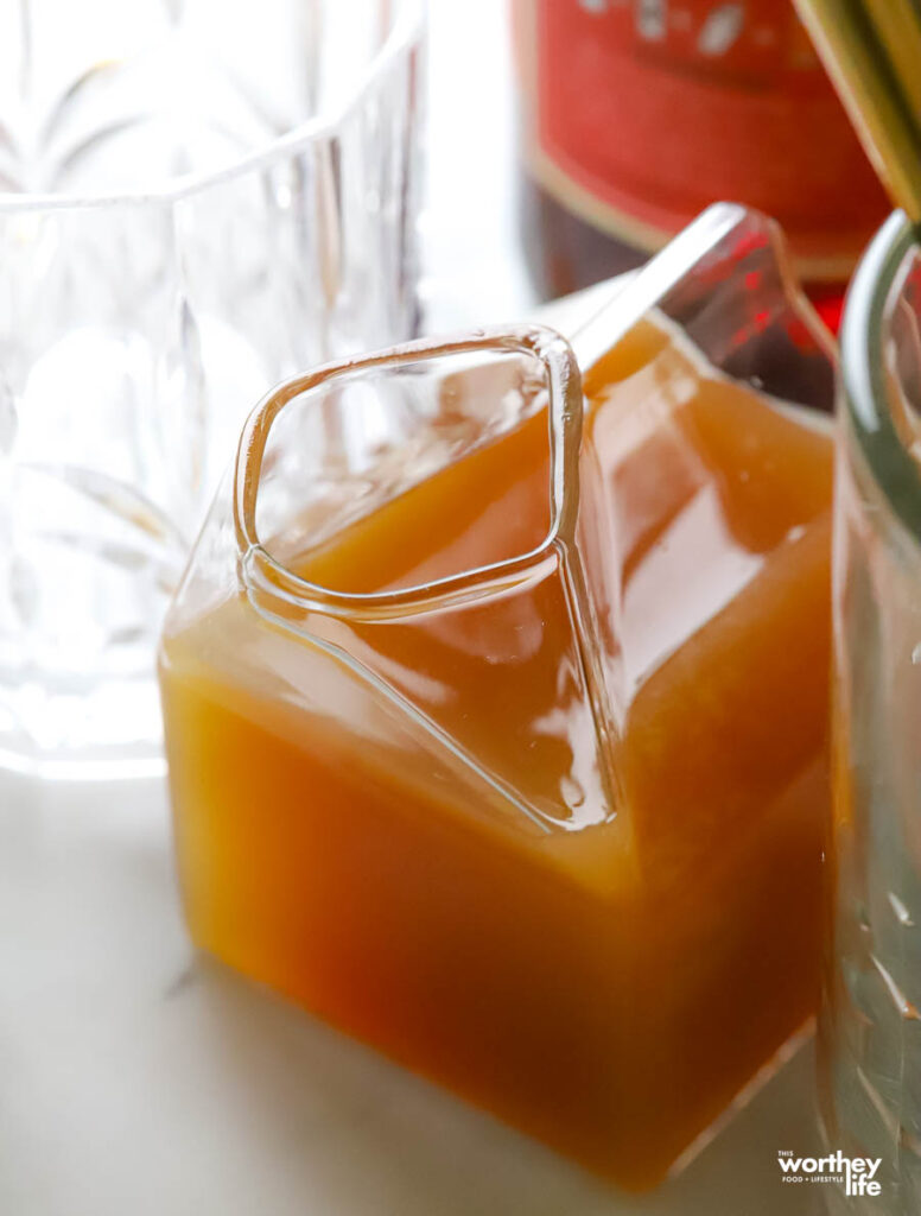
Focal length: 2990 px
From the image, the width of the glass jar near (532, 703) is estimated at 7.6 cm.
The glass jar near (532, 703) lies at roughly 32.9 cm from the camera.
